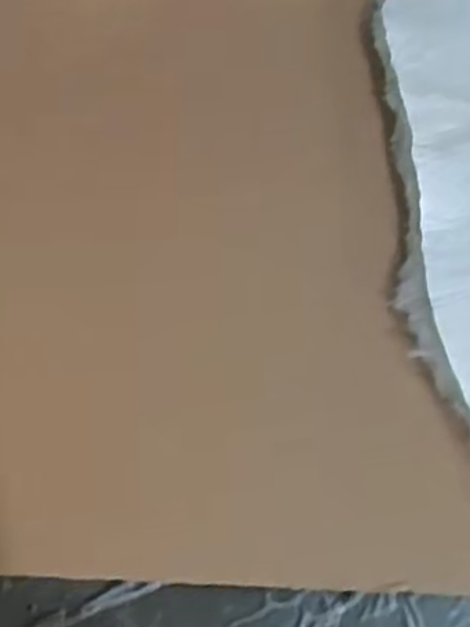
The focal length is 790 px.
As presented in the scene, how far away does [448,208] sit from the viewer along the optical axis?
330 millimetres

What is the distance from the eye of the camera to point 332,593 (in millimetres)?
310

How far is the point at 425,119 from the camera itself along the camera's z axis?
1.108ft

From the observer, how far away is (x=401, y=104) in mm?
342

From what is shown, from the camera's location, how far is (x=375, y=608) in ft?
1.019

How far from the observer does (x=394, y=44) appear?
35.1 centimetres
